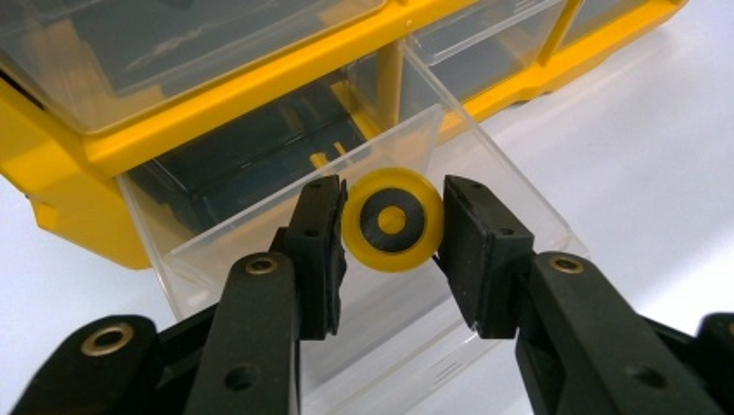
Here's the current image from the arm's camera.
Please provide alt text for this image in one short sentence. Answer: A black gripper holds a small round yellow and black object above an open transparent drawer of a yellow storage unit.
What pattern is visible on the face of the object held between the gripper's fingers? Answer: Concentric yellow and black rings
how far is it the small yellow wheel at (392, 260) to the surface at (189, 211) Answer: Straight-line distance, the small yellow wheel at (392, 260) to the surface at (189, 211): 14.4 cm.
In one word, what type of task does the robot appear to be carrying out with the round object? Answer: Sorting
